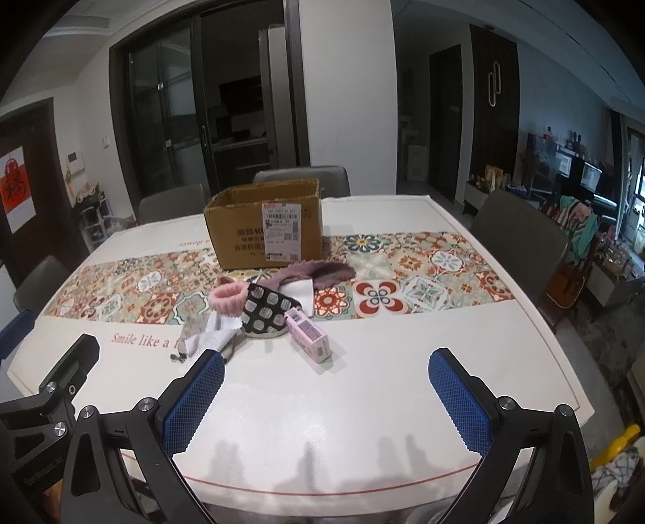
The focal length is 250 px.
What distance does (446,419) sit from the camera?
9.57 inches

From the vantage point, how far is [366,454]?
0.22 metres

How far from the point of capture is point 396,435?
0.783 feet

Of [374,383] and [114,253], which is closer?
[374,383]

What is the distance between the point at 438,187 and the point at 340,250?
3210 millimetres

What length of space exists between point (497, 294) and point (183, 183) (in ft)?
6.82

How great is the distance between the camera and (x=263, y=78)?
1.32 metres

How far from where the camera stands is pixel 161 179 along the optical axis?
1604 millimetres

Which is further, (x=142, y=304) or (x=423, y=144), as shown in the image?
(x=423, y=144)

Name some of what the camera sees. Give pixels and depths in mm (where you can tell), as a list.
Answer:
- black-and-white patterned pouch [265,310]: 352 mm
- small pink carton [308,337]: 305 mm
- pink fuzzy band [227,297]
- patterned runner [423,282]: 453 mm
- white cloth [209,337]: 335 mm
- open cardboard box [265,230]: 463 mm

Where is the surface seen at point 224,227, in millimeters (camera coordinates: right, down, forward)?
(-201, -100, 458)

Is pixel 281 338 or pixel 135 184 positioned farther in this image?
pixel 135 184

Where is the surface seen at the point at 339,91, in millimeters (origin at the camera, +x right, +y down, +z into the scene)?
(82, -1151, 1220)

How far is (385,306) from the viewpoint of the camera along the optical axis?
412 millimetres

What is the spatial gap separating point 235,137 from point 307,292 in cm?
375.0

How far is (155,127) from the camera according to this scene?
4.335 ft

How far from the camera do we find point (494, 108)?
5.548 ft

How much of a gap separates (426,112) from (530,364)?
378.5cm
